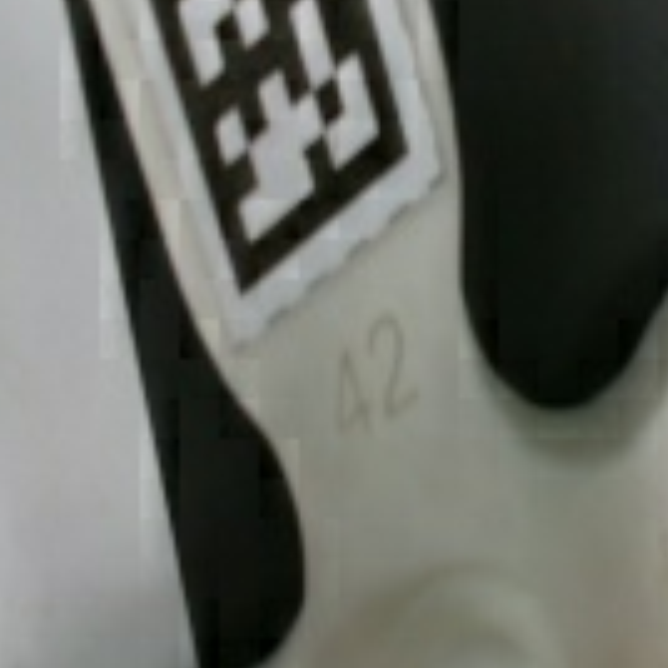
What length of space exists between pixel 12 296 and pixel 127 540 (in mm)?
22

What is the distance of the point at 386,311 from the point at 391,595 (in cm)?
1.9

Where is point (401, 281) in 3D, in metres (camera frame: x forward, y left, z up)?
(0.085, -0.007, 0.003)

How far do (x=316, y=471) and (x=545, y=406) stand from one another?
0.094ft

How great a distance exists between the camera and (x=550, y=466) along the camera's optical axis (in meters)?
0.081

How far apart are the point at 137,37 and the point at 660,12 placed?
0.058 metres

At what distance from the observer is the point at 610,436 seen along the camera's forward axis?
85 mm

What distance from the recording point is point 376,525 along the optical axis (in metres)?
0.081

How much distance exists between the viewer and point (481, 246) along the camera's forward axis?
93 mm

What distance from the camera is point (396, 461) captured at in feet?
0.283

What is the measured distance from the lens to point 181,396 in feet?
0.329

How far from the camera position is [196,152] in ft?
0.283

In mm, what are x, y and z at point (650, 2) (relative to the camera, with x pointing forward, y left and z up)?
(88, -36, 22)

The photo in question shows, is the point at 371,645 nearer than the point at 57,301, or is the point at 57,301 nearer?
the point at 371,645

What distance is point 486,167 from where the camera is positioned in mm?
92

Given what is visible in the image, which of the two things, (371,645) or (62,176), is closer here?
(371,645)

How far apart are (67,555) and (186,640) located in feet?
0.053

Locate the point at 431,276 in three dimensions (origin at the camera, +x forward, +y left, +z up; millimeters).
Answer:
(85, -11, 4)

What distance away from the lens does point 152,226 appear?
9.8 cm
